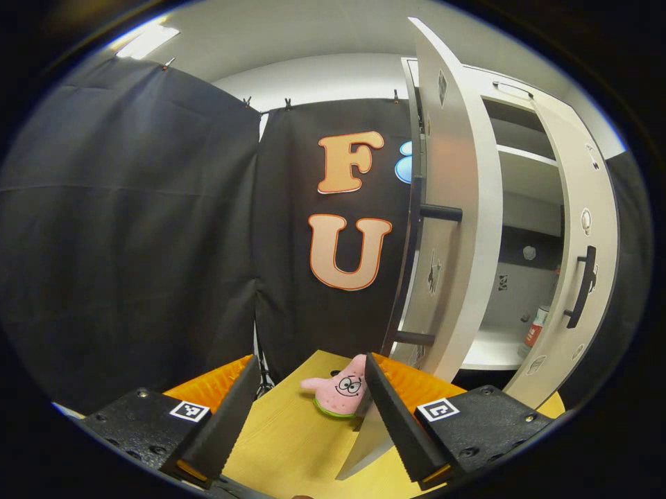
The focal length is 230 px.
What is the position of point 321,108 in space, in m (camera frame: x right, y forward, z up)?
(-0.037, 0.838, 0.746)

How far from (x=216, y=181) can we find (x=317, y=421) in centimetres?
92.2

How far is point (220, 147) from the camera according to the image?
2.243 ft

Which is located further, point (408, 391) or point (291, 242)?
point (291, 242)

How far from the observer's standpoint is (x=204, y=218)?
2.150 feet

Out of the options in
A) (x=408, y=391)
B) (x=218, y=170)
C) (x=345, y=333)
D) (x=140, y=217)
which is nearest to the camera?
(x=408, y=391)

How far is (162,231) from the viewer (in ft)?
1.665

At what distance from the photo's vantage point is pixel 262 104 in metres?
0.911

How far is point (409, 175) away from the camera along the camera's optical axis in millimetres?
720

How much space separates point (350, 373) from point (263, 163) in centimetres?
94.9

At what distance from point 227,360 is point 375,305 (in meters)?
0.644

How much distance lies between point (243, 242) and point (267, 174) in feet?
1.128

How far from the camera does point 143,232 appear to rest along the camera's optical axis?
446mm

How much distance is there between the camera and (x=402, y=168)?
0.728 meters

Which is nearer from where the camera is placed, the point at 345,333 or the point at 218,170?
the point at 218,170

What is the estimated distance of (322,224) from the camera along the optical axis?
82.4cm

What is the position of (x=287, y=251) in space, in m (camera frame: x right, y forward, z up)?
(-0.184, 0.886, -0.011)

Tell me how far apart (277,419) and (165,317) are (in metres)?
0.470

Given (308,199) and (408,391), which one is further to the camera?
(308,199)

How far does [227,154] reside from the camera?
721 millimetres

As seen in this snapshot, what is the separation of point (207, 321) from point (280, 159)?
807 mm

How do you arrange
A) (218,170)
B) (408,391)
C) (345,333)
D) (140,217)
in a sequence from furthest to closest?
(345,333)
(218,170)
(140,217)
(408,391)

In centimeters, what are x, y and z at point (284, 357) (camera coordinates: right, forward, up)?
(-21.9, 90.2, -57.0)
